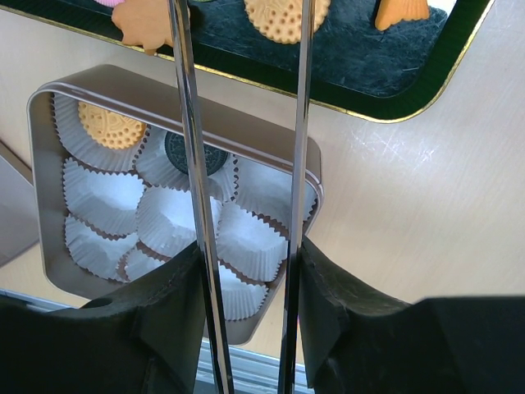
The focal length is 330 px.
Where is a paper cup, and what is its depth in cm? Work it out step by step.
Location: (248, 244)
Edges: (219, 225), (279, 265)
Apparent span = sqrt((279 - 219)^2 + (265 - 225)^2) = 72 px
Actual span ≈ 6.0 cm
Distance from the camera = focal length * actual span / apparent span = 330 * 6.0 / 72 = 27.5 cm
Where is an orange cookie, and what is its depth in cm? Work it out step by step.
Location: (117, 131)
Edges: (80, 119), (140, 140)
Apparent span = sqrt((140 - 80)^2 + (140 - 119)^2) = 64 px
Actual span ≈ 4.4 cm
Distance from the camera = focal length * actual span / apparent span = 330 * 4.4 / 64 = 22.7 cm
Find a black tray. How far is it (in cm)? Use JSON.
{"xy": [372, 74], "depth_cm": 20.0}
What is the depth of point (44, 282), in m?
0.365
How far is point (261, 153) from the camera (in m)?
0.185
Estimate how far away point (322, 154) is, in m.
0.237
